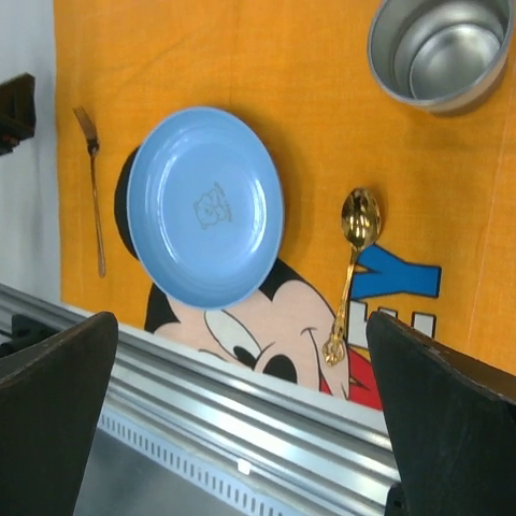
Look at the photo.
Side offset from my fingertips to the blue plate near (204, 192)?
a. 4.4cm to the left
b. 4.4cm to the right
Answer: a
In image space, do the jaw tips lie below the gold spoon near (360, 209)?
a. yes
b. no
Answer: a
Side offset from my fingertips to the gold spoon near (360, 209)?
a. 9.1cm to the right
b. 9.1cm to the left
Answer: a
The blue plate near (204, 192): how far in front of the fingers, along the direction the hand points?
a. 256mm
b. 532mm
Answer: a
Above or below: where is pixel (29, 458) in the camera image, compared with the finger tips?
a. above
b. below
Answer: b
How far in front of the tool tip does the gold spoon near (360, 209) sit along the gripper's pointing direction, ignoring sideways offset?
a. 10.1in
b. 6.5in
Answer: b
